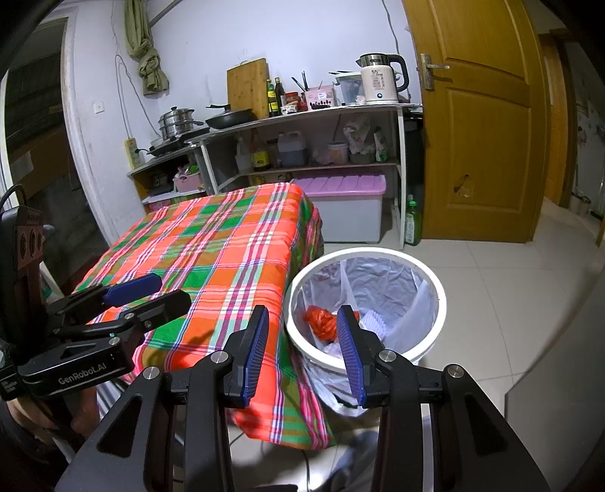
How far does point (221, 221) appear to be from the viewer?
0.53m

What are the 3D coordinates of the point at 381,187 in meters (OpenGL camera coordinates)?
(0.388, 0.322, -1.043)

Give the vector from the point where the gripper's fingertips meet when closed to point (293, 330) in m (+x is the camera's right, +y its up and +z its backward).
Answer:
(-0.010, -0.064, -0.166)

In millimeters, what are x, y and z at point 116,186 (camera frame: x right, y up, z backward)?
(-1300, 481, -1200)

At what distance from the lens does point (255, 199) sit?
1.978ft

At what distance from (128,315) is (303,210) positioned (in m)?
0.50

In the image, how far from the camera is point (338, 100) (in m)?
1.00

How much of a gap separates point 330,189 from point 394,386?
113.0cm

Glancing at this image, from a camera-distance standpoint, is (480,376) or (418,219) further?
(418,219)

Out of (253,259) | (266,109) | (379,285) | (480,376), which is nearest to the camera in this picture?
(253,259)

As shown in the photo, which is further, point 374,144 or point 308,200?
point 374,144

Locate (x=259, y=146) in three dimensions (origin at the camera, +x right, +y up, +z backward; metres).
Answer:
(-0.262, 0.676, -1.331)

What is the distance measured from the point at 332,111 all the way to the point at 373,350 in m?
1.03

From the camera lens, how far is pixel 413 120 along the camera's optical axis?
1065 mm

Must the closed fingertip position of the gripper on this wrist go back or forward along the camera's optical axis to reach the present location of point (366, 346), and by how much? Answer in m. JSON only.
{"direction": "back", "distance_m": 0.043}

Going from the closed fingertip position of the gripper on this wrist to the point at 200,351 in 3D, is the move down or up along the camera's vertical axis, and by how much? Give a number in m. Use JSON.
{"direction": "down", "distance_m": 0.075}

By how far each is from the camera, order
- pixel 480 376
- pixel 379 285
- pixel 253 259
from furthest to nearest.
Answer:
pixel 480 376 → pixel 379 285 → pixel 253 259

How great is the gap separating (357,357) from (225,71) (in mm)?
1809

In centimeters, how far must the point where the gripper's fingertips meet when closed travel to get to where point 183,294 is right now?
8.5

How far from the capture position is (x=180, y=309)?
0.14m

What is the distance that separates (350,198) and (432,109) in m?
0.61

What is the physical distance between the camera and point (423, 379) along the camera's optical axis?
0.07m

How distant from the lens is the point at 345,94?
0.95 meters

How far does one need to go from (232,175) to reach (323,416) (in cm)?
143.3

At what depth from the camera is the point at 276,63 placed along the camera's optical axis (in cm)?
108.7

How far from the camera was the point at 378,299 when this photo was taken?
0.46 meters

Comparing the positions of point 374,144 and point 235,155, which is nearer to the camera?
point 374,144
